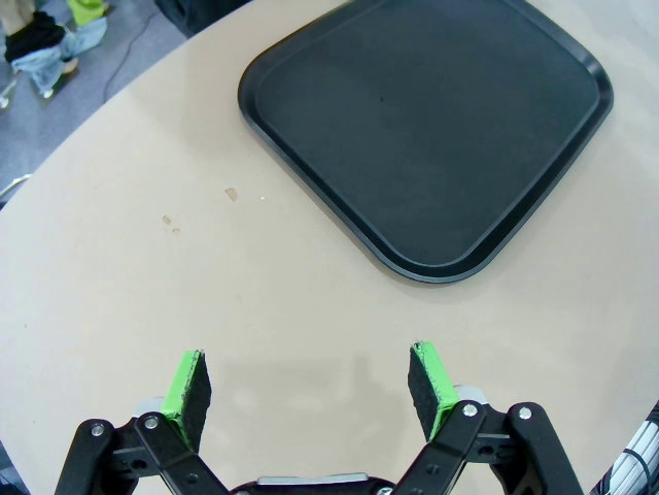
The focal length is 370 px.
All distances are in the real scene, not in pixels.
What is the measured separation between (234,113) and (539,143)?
0.878 feet

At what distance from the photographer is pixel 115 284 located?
10.67 inches

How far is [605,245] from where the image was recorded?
0.861 ft

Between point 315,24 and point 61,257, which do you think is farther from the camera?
point 315,24

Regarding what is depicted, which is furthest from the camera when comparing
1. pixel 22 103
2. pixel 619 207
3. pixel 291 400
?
pixel 22 103

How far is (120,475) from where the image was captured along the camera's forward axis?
8.3 cm

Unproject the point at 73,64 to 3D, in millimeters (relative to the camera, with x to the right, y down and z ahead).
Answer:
(-1243, -914, 1353)

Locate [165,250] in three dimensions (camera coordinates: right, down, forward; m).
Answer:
(-0.129, -0.002, 0.276)

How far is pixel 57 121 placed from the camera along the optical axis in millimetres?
1297

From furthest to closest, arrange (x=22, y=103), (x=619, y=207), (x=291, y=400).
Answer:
(x=22, y=103)
(x=619, y=207)
(x=291, y=400)

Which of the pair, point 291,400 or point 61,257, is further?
point 61,257

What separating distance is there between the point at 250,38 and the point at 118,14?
5.982 feet

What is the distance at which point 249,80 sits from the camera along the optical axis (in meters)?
0.298

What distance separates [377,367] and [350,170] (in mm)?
147

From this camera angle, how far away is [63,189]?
0.295 metres

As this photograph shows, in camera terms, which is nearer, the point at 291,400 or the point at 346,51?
the point at 291,400

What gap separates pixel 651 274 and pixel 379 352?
0.880ft

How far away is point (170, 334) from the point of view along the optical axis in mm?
260

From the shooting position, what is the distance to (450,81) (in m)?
0.299

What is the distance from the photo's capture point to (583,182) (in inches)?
10.88

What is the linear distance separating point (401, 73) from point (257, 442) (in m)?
0.322

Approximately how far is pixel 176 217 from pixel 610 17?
0.590m

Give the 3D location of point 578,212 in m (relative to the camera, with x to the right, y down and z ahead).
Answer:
(0.213, -0.034, 0.270)
